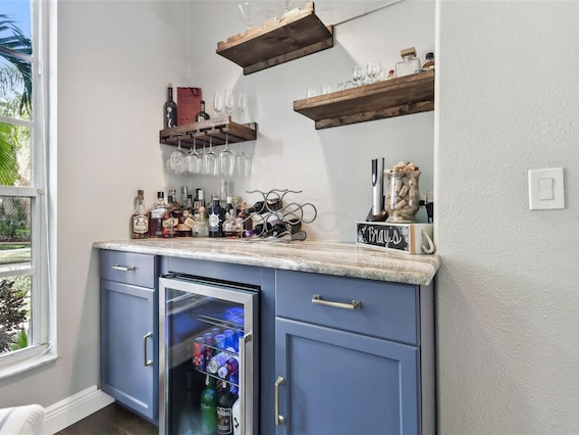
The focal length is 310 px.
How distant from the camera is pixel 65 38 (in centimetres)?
161

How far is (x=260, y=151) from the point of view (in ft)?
6.44

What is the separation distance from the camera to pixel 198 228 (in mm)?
1987

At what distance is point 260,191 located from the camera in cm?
194

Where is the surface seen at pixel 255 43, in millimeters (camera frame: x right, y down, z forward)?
(-191, -966, 1715)

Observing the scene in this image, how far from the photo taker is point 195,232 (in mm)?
1987

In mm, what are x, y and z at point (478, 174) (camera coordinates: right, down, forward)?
(598, -137, 990)

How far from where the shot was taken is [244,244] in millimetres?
1539

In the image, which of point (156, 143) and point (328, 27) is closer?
point (328, 27)

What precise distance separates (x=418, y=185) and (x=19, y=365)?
2.05 metres

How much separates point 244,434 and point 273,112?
1.64 meters

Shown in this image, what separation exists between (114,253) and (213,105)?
44.9 inches

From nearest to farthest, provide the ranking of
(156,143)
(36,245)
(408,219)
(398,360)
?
(398,360), (408,219), (36,245), (156,143)

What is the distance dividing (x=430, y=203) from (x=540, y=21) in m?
0.66

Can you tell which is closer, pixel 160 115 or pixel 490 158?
pixel 490 158

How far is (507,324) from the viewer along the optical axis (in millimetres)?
938

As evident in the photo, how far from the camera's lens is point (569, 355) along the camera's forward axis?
0.87 m

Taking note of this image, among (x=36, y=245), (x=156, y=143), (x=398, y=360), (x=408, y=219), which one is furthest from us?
(x=156, y=143)

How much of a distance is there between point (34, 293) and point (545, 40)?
232cm

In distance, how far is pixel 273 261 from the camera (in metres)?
1.06

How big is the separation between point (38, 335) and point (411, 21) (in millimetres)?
2435

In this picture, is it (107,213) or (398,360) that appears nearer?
(398,360)

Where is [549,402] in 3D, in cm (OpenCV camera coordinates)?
(74, 53, 89)
